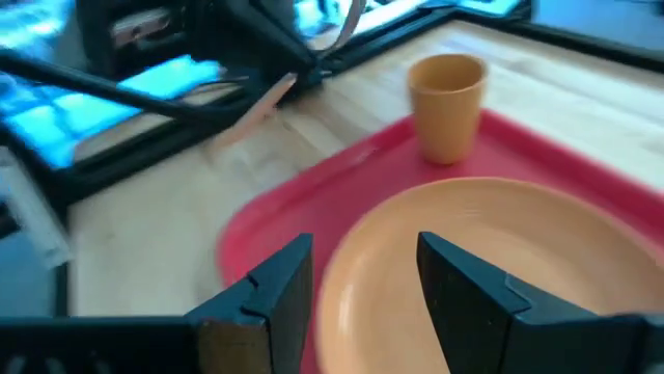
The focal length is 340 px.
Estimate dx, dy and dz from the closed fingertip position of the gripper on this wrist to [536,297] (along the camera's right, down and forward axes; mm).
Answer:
(28, 3, -44)

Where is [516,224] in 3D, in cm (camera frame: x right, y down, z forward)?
(15.9, 3.2, 30.0)

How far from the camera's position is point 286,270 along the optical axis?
7.6 centimetres

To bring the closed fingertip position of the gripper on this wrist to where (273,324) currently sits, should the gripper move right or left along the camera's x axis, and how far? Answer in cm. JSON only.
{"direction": "left", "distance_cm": 2.2}

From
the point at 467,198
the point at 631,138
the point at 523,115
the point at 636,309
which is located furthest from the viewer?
the point at 523,115

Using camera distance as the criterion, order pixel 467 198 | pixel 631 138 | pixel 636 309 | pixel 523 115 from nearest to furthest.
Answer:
pixel 636 309
pixel 467 198
pixel 631 138
pixel 523 115

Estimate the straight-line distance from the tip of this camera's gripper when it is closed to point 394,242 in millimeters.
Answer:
207

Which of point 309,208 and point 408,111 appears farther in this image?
point 408,111

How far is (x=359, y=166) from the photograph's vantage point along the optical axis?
409 millimetres

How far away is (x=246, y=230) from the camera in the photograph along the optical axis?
362mm

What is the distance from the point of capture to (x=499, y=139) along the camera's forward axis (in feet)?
1.303

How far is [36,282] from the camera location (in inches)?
14.77

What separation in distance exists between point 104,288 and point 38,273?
0.324 feet

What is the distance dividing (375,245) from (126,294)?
0.262 metres

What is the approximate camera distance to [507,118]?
0.426m

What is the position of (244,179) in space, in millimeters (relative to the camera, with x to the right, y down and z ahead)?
(-122, -12, 440)

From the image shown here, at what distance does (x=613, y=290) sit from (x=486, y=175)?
0.510 ft

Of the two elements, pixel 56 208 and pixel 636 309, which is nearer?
pixel 636 309

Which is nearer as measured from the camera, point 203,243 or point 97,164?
point 203,243

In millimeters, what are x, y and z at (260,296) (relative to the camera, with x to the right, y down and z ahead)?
(-15, 21, 64)

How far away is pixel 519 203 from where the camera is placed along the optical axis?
30.0 cm

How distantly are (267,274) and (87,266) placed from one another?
417 millimetres

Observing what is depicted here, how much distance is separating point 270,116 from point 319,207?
224mm

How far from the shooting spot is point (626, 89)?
420mm

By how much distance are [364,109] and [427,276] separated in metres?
0.428

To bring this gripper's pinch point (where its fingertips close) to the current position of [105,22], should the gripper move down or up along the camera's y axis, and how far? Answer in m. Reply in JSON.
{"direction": "up", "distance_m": 0.111}

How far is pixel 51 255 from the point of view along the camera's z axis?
388 millimetres
